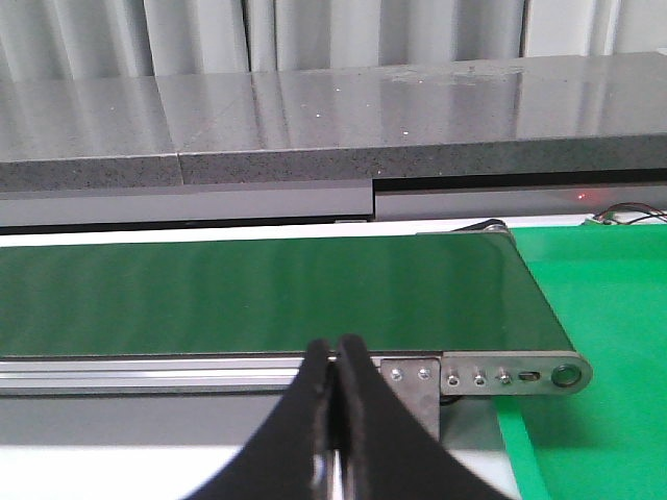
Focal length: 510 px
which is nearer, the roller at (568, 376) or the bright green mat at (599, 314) roller
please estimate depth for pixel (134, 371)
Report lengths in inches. 12.0
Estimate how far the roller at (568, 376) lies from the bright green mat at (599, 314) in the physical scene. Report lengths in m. 0.162
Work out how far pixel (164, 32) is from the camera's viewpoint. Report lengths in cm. 110.1
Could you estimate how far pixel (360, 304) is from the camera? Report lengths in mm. 339
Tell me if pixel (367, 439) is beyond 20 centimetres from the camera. no
